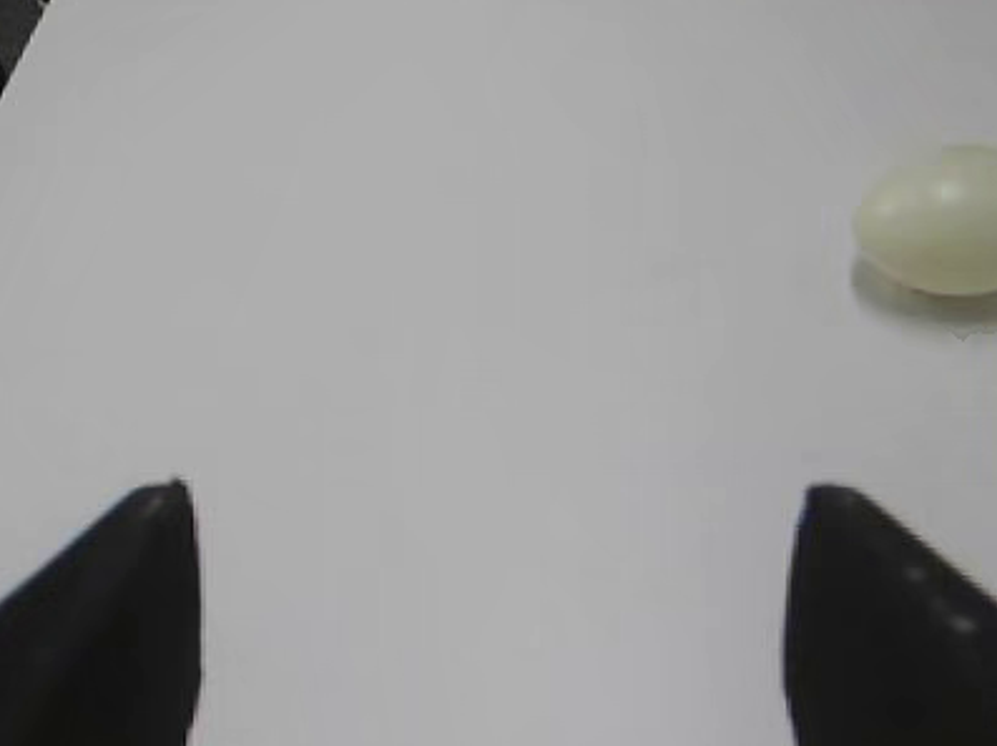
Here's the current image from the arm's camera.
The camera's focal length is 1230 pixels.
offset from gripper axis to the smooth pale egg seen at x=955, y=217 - right: 13.9 cm / down: 4.8 cm
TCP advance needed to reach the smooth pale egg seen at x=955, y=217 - 23.6 cm
